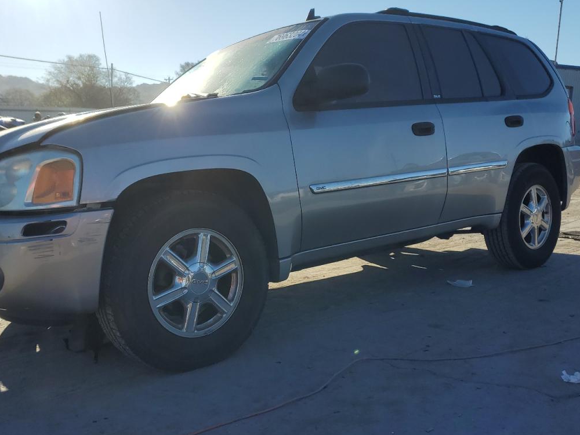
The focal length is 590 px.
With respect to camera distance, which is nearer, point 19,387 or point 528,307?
point 19,387

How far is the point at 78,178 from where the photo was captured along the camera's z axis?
8.26 feet

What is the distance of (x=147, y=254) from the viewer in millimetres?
2658

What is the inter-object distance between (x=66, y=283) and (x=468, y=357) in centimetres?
201

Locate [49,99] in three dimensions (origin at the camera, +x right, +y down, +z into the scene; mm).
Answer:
(-22388, -10967, 53620)

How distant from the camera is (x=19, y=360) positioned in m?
3.08

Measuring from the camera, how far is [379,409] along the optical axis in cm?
249

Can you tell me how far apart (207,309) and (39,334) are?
1201 millimetres

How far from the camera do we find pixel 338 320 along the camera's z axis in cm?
368

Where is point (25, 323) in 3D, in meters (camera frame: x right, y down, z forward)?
(-1.21, 0.49, 2.64)

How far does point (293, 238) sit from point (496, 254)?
231cm

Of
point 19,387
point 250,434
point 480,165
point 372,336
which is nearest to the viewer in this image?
point 250,434

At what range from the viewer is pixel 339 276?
4.87 m

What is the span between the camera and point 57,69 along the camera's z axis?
53.4m

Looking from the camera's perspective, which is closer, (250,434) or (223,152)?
(250,434)

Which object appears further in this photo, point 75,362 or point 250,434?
point 75,362

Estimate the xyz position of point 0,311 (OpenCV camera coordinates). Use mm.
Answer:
(-1308, 423, 2593)

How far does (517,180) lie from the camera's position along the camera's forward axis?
464cm

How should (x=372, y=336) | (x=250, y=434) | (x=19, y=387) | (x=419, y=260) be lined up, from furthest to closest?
(x=419, y=260), (x=372, y=336), (x=19, y=387), (x=250, y=434)

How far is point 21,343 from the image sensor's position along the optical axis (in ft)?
11.0

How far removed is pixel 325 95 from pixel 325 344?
1361mm

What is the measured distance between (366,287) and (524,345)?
1.44 metres

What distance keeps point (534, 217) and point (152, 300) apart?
3365 mm
